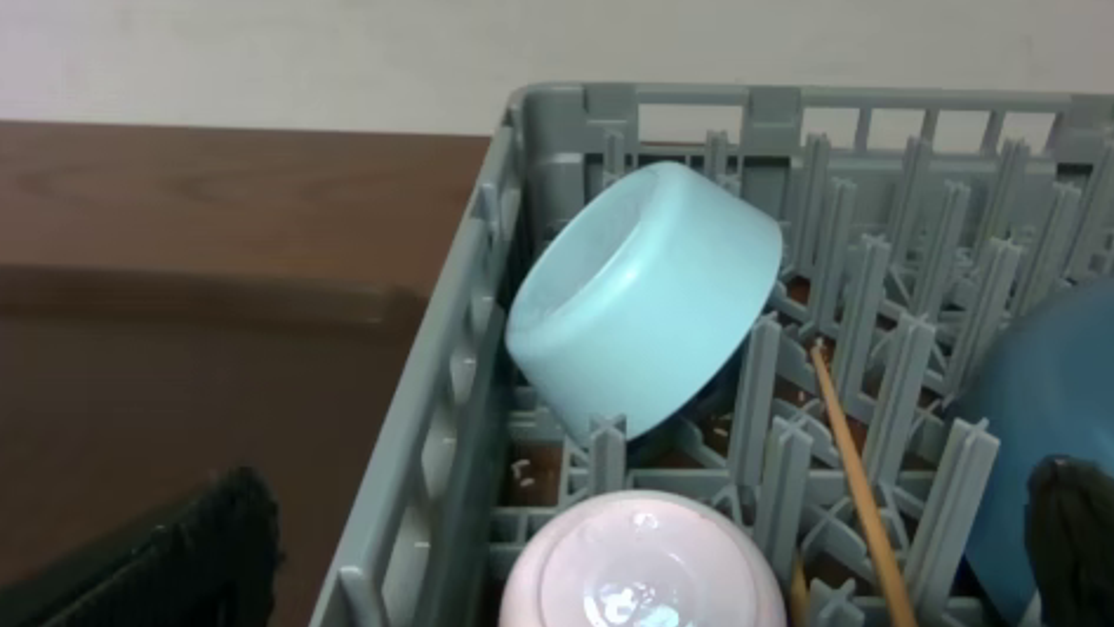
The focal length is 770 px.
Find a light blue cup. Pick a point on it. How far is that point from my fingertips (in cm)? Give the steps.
Where the fingertips would meet: pixel (632, 527), depth ≈ 9.5 cm
Light blue cup: pixel (641, 300), depth ≈ 25.0 cm
Forward = object depth - fingertip depth = 25.0 - 9.5 = 15.5 cm
Right of the fingertips ≈ 0.3 cm
Down from the fingertips ≈ -1.7 cm
Total distance = sqrt(forward^2 + right^2 + down^2) = sqrt(15.5^2 + 0.3^2 + (-1.7)^2) = 15.6 cm
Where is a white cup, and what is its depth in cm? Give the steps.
Position in the image: (641, 592)
Opposite edges: (509, 582), (776, 582)
Size in the image = 776 - 509 = 267 px
Actual size ≈ 5.4 cm
Distance = focal length * actual size / size in the image = 770 * 5.4 / 267 = 15.6 cm
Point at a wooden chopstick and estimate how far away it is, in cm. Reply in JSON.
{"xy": [865, 510], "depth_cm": 27.7}
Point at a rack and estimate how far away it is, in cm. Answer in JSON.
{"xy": [476, 300], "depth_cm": 28.1}
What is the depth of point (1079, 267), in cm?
44.9
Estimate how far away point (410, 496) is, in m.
0.200
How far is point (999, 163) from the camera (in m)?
0.451
